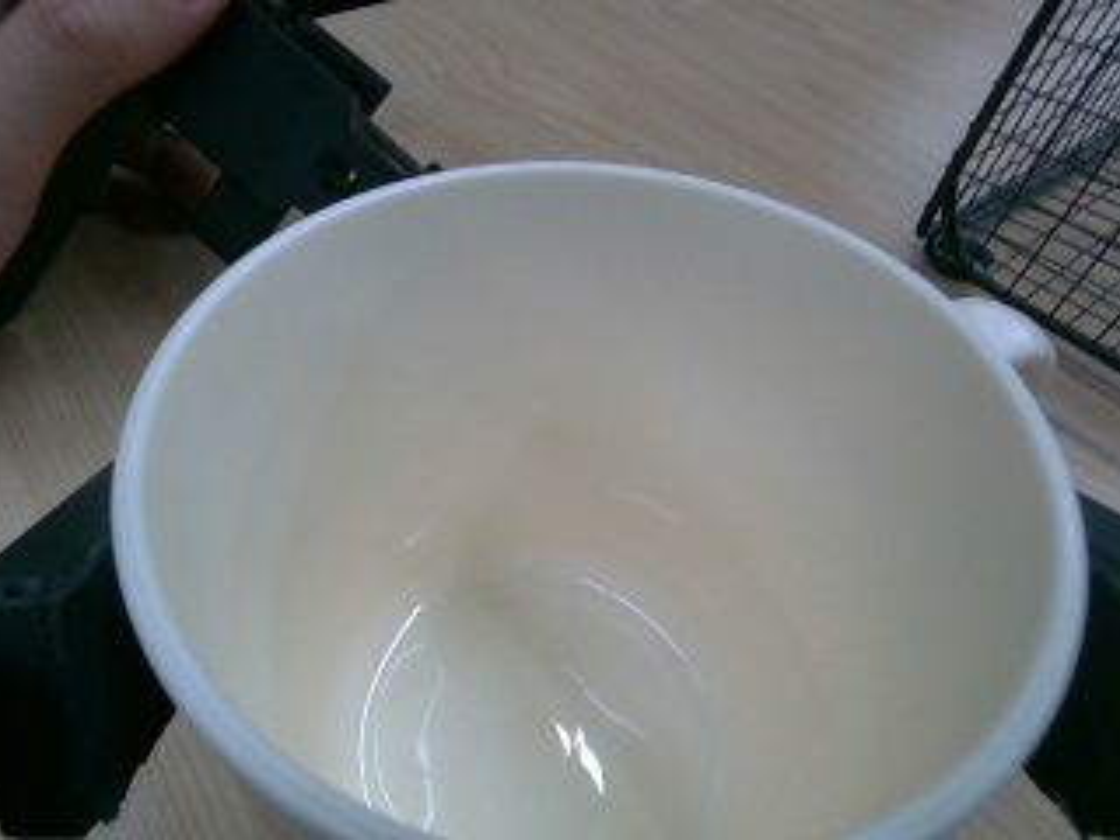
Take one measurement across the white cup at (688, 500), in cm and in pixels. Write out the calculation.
Physical size: about 8.2 cm
Edge pixels: (113, 500), (1076, 500)
Size in the image = 1076 - 113 = 963 px
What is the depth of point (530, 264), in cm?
9.8
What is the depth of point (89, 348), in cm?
20.4
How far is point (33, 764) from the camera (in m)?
0.06
